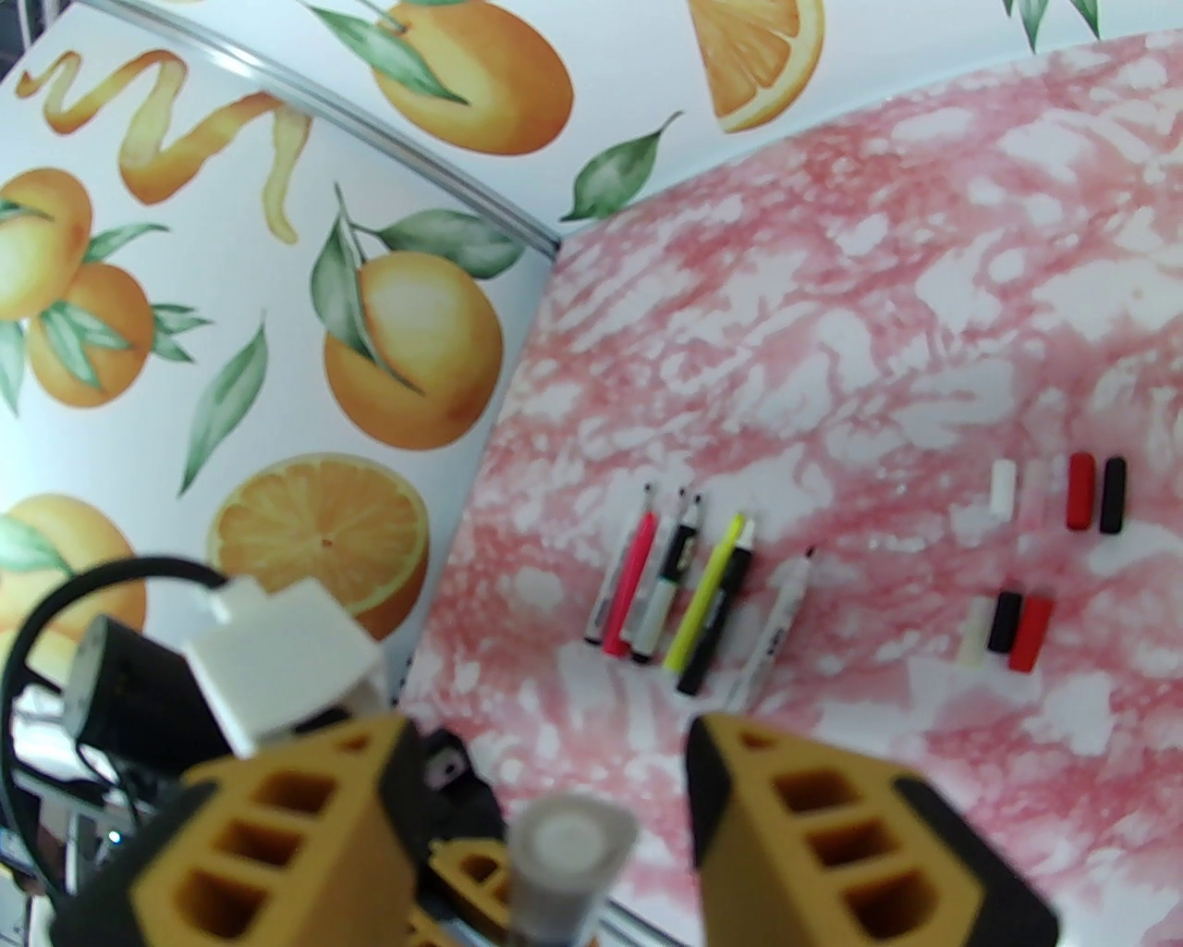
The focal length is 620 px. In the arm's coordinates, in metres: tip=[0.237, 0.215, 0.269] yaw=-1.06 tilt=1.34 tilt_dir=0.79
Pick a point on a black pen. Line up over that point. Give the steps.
Black pen: pixel (691, 679)
Where the gripper would land: (964, 771)
Offset right in the image ≈ -0.162 m
Offset up in the image ≈ 0.115 m
Image right, in the arm's axes = (cos(yaw), sin(yaw)) = (cos(-1.06), sin(-1.06)) = (0.489, -0.872)
Image up, in the arm's axes = (-sin(yaw), cos(yaw)) = (0.872, 0.489)
Move = offset right × image right + offset up × image up = -0.162 × (0.489, -0.872) + 0.115 × (0.872, 0.489) = (0.021, 0.197) m
Goal = tip + move = (0.237, 0.215) + (0.021, 0.197) = (0.258, 0.412) m
Distance to move = √(0.021² + 0.197²) = 0.198 m
Lined up before the move (within 0.02 m)? 0.198 ≥ 0.02, so no
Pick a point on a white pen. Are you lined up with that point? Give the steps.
White pen: pixel (593, 633)
Where the gripper would land: (964, 771)
Offset right in the image ≈ -0.248 m
Offset up in the image ≈ 0.180 m
Image right, in the arm's axes = (cos(yaw), sin(yaw)) = (cos(-1.06), sin(-1.06)) = (0.489, -0.872)
Image up, in the arm's axes = (-sin(yaw), cos(yaw)) = (0.872, 0.489)
Move = offset right × image right + offset up × image up = -0.248 × (0.489, -0.872) + 0.180 × (0.872, 0.489) = (0.036, 0.304) m
Goal = tip + move = (0.237, 0.215) + (0.036, 0.304) = (0.273, 0.519) m
Distance to move = √(0.036² + 0.304²) = 0.306 m
Lined up (within 0.02 m)? 0.306 ≥ 0.02, so no
